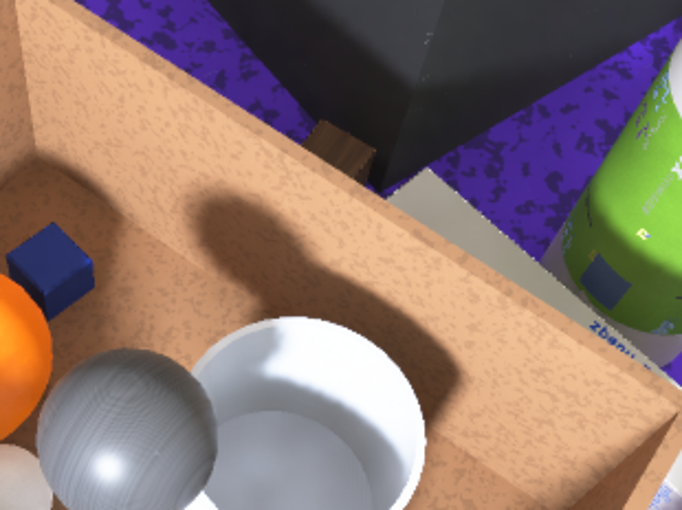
Query: Depth order question: does point (434, 431) come after the ball at pixel (126, 438) going away from the camera? Reply YES or NO.
Result: YES.
Query: Point (243, 256) — depth (centimeters)?
Result: Approximately 46.3cm.
Query: What's the depth to point (104, 322) (centimeters)?
Result: Approximately 47.4cm.
